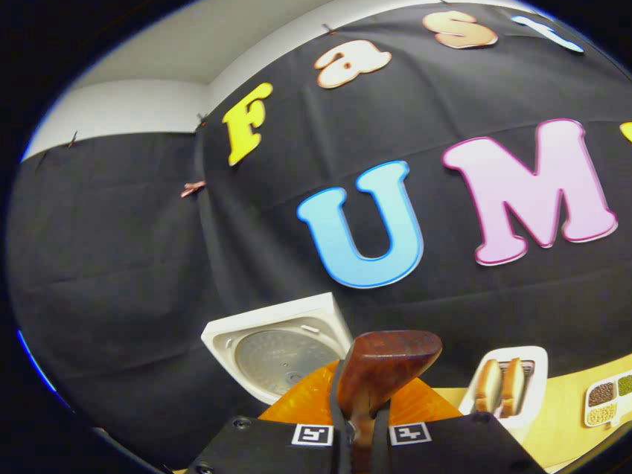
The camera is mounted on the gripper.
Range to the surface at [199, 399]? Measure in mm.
approx. 780mm
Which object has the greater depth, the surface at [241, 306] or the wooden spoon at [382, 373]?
the surface at [241, 306]
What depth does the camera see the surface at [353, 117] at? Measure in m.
approx. 0.566m
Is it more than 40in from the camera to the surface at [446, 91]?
nope
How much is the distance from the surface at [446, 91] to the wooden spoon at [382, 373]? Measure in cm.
approx. 63.9cm
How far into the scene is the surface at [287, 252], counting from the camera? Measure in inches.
approx. 29.8in
